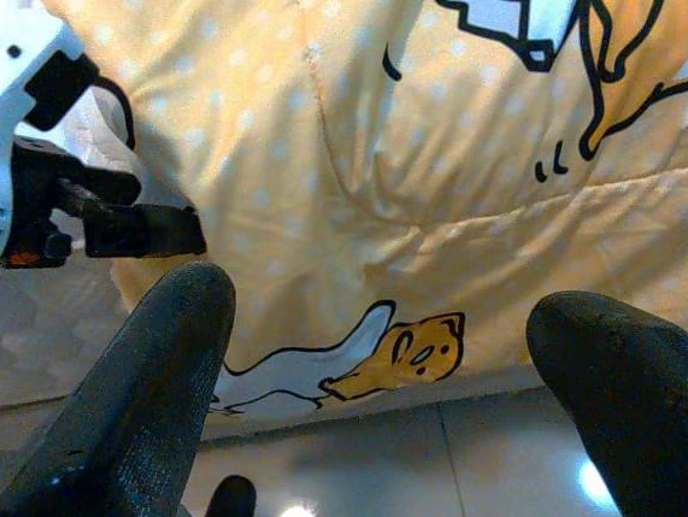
How far does point x=304, y=312 lie from the point of view of this shot (centimeters)?
Looks like 31.7 cm.
Tell me the distance from the camera to point x=306, y=359. (in centimeters)
Close to 36.1 cm.
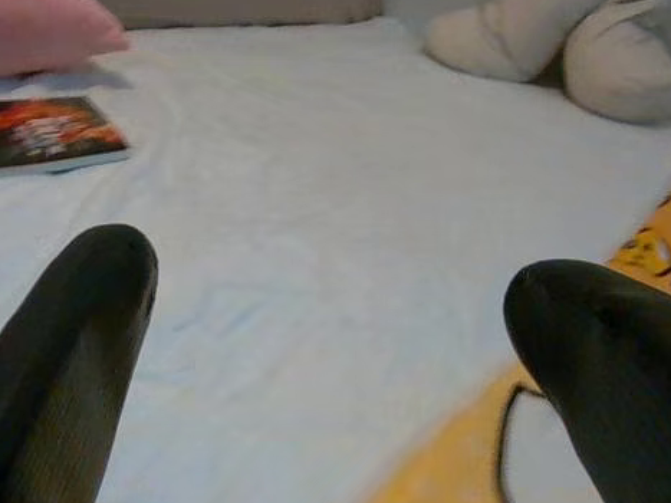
How far does point x=223, y=191 lie from the point of view of this shot (centimeters)?
Looks like 53.3 cm.
Tell me the distance from the camera to point x=242, y=145. (in centimeters)
Close to 62.4 cm.
